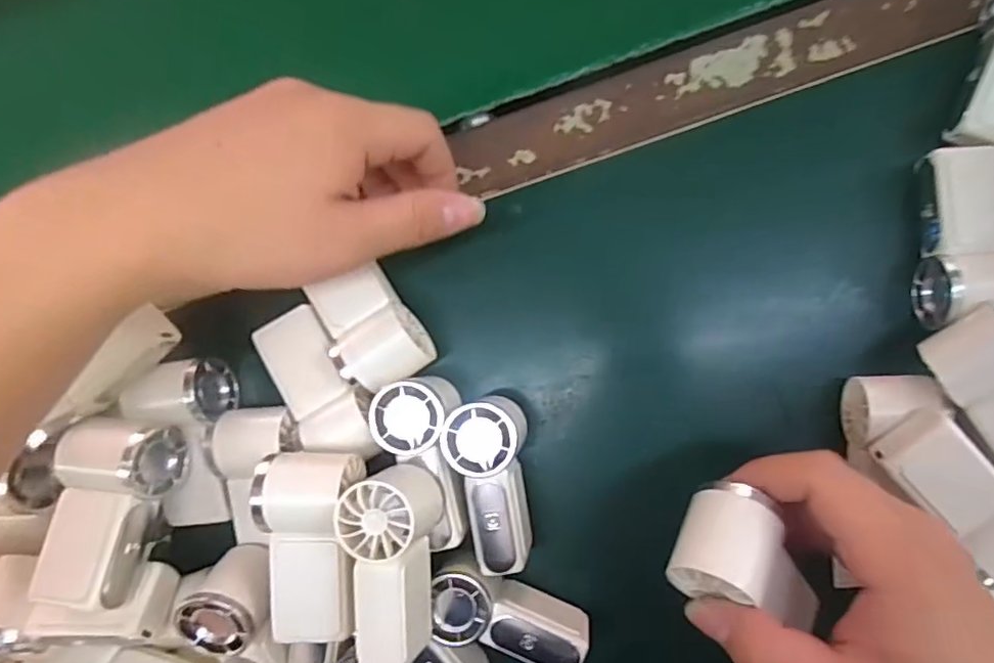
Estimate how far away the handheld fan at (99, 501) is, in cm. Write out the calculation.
Edges: (127, 420), (91, 609)
True span ≈ 9.9 cm
Span in the image = √((127 − 91)² + (609 − 420)²) = 192 px
Focal length ≈ 590 px
Distance = focal length × true span / span in the image = 590 × 9.9 / 192 = 30.4 cm
